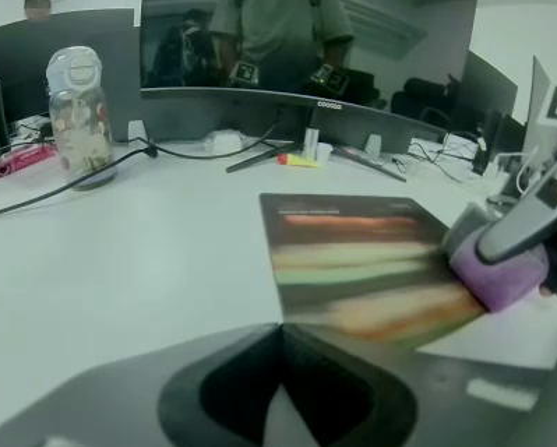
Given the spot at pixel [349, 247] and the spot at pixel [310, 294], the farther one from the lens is the spot at pixel [349, 247].
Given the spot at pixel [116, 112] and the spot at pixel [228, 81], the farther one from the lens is the spot at pixel [116, 112].
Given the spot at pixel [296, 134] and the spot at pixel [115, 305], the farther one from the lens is the spot at pixel [296, 134].
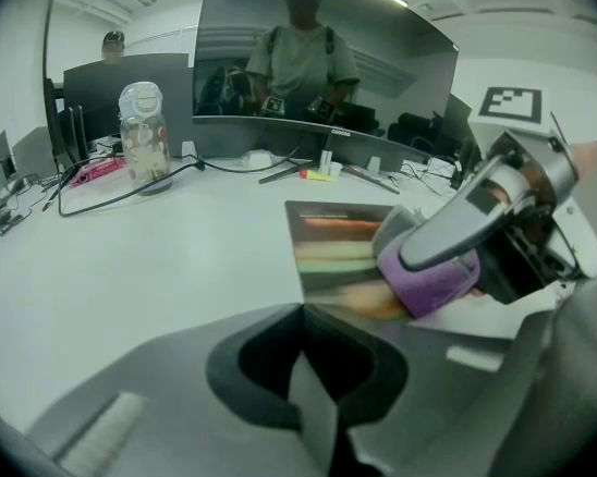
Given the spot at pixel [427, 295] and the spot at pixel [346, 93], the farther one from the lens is the spot at pixel [346, 93].
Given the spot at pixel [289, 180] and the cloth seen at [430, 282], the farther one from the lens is the spot at pixel [289, 180].
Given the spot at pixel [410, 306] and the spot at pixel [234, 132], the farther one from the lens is the spot at pixel [234, 132].
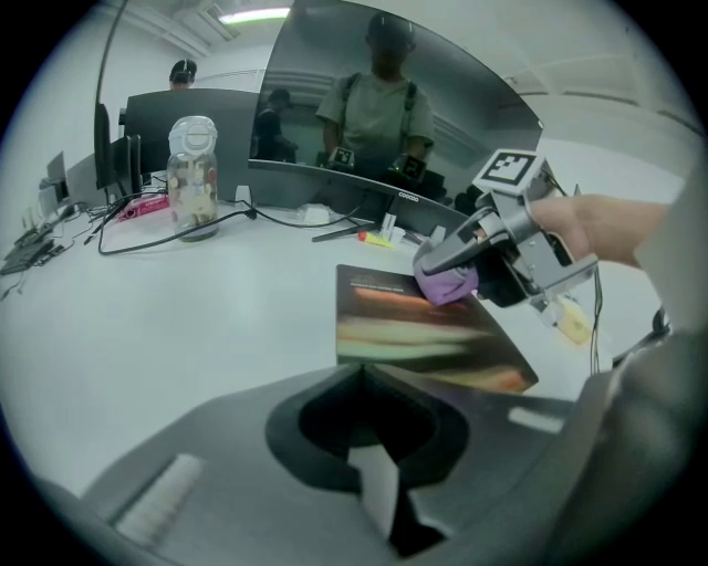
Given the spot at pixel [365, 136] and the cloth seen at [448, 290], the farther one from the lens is the spot at pixel [365, 136].
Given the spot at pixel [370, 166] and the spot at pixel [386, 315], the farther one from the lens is the spot at pixel [370, 166].
